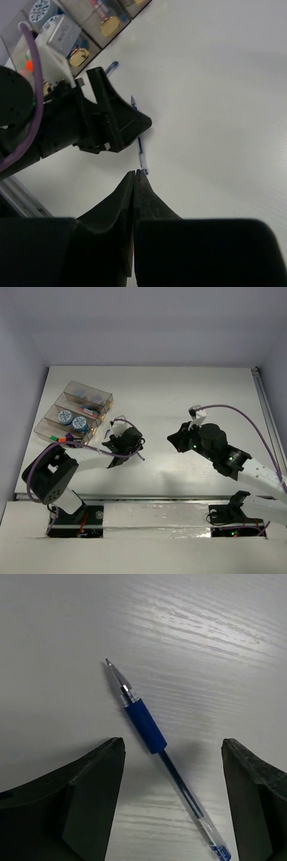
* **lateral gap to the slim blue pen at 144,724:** left by 1.4 centimetres
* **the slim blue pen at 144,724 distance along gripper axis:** 0.7 centimetres
